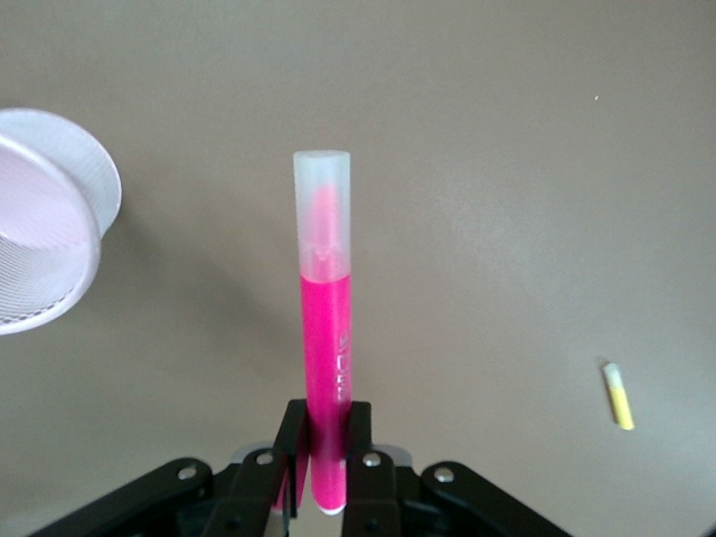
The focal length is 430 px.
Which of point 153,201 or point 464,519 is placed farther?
point 153,201

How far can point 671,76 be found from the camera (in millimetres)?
379

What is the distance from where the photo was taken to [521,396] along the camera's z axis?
19.20 inches

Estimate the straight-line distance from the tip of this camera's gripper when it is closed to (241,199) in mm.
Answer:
187

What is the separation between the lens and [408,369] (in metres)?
0.413

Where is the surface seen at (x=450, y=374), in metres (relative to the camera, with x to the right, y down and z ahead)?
(0.090, 0.105, 0.435)

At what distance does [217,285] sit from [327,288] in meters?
0.210

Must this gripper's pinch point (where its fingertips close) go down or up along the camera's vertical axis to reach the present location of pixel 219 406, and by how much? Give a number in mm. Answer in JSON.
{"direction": "down", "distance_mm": 54}

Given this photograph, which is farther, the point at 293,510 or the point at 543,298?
the point at 543,298

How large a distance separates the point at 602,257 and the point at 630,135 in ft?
0.398

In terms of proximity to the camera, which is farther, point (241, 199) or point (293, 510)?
point (241, 199)

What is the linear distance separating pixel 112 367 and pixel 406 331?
238 millimetres

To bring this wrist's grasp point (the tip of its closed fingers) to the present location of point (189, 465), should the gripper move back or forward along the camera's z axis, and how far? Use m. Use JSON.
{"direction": "back", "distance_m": 0.051}

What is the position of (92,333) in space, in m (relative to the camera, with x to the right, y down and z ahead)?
(-0.188, 0.045, 0.300)

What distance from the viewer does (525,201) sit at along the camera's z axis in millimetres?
381

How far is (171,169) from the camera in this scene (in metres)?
0.276

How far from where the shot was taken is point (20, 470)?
323 mm

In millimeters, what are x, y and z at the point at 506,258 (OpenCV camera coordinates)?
(134, -10, 399)

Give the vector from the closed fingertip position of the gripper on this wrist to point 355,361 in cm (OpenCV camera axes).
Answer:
(0.6, 2.2, 22.4)

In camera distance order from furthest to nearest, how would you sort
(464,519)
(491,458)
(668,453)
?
(668,453)
(491,458)
(464,519)

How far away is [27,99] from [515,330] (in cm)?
42.8

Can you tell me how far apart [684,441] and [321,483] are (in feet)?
2.479

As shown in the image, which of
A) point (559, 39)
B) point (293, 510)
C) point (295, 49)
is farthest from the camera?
point (559, 39)

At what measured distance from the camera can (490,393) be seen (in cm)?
46.7

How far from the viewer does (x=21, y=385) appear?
298mm

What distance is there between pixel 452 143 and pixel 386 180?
0.196 feet

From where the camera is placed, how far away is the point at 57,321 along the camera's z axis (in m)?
0.289
